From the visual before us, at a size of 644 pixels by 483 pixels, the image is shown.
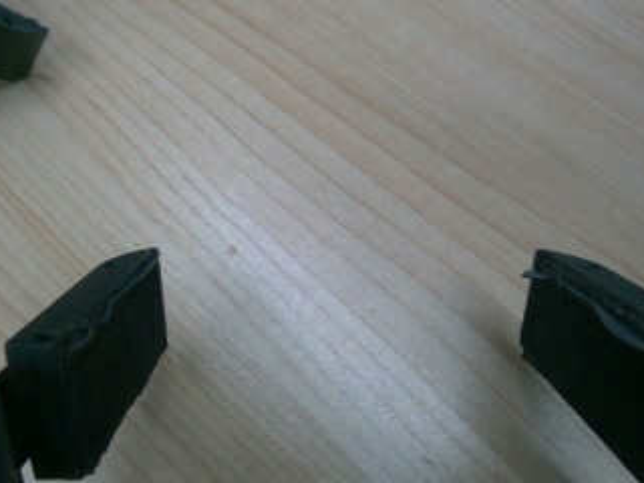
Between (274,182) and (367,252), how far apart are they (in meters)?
0.035

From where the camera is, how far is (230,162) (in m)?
0.134

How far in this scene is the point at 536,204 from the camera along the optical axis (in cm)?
12.7

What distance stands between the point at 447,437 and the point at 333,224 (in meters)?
0.060

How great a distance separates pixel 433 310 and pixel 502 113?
73 millimetres

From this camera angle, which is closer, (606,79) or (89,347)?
(89,347)

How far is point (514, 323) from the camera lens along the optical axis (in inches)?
4.37

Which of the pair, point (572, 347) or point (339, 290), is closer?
point (572, 347)

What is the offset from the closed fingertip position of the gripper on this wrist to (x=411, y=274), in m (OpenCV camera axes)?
(0.019, 0.000, 0.004)

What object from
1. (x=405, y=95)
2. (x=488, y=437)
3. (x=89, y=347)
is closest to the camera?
(x=89, y=347)

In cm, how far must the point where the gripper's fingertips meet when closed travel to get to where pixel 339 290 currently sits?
0.5

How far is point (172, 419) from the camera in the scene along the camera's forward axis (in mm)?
99

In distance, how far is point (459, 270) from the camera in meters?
0.117

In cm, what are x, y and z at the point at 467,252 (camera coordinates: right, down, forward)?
(3.9, 0.3, 12.0)

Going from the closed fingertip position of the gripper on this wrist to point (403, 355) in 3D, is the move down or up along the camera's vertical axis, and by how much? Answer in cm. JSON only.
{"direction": "down", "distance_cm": 1.9}

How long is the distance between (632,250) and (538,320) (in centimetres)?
5.5

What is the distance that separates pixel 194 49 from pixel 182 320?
0.338 ft

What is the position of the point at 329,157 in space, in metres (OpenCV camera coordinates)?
(0.002, -0.026, 0.135)

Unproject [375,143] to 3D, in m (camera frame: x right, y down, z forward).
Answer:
(0.017, -0.031, 0.137)

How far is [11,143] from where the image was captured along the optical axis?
0.446 feet

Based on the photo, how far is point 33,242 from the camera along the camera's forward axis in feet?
0.393

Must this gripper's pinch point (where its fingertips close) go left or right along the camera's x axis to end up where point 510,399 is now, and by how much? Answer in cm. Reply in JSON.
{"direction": "right", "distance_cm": 3.9}

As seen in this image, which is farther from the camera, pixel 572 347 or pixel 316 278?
pixel 316 278

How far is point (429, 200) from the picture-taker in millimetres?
128

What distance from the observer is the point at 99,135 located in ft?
0.453

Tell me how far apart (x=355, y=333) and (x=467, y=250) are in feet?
0.128

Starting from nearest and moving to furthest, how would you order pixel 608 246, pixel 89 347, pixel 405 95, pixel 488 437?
pixel 89 347, pixel 488 437, pixel 608 246, pixel 405 95
